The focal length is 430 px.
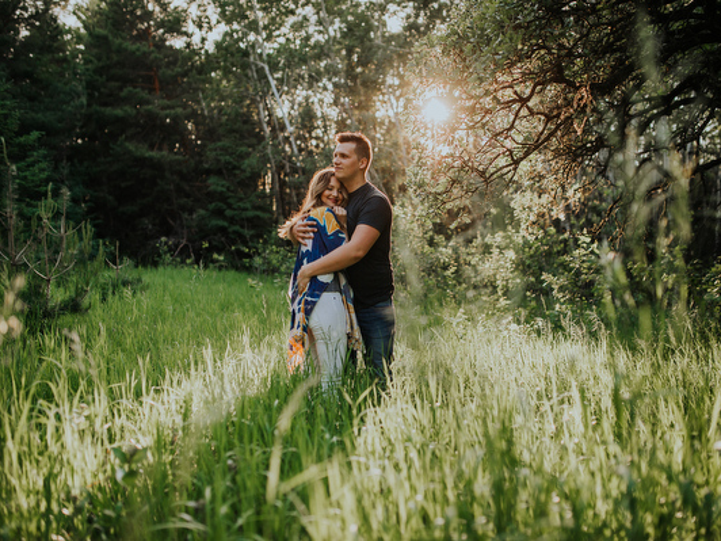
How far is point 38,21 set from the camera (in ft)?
72.2

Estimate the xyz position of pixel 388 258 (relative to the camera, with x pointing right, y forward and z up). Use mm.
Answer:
(216, 3291, 93)

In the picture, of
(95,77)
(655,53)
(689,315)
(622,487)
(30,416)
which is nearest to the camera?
(622,487)

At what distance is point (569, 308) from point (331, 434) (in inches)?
179

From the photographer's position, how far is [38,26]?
2216 cm

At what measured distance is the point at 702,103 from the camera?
13.2 ft

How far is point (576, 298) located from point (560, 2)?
3.82m

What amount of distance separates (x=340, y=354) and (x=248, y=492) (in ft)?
4.38

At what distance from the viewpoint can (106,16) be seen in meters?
21.6

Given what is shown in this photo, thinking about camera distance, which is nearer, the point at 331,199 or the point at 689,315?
the point at 331,199

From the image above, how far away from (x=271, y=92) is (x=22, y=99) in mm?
10928

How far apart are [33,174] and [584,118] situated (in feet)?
62.1

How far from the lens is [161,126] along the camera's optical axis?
22030mm

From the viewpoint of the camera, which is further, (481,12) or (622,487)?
(481,12)

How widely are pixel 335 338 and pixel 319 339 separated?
11cm

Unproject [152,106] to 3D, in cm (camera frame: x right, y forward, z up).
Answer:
(-964, 2034, 761)

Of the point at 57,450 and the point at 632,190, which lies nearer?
the point at 57,450

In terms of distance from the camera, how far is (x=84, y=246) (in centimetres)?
514

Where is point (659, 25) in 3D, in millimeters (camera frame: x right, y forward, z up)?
(2518, 3512, 2066)

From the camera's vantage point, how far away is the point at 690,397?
260 cm

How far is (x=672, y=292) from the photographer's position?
16.7 ft

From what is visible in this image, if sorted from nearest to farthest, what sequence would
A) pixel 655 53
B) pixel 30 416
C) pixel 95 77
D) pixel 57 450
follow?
pixel 57 450
pixel 30 416
pixel 655 53
pixel 95 77

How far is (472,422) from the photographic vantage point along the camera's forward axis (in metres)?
1.98
